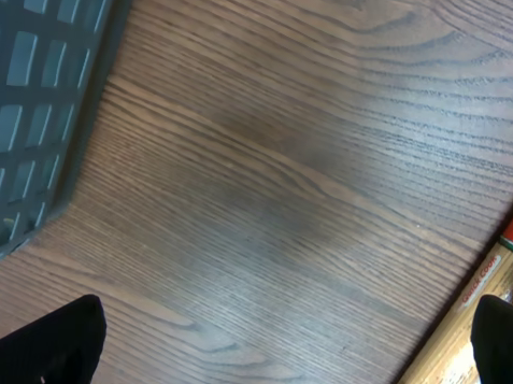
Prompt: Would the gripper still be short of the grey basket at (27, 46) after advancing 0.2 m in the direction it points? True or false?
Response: False.

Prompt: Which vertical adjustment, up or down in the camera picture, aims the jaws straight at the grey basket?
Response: Up.

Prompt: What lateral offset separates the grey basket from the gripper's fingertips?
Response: 0.122 m to the left.

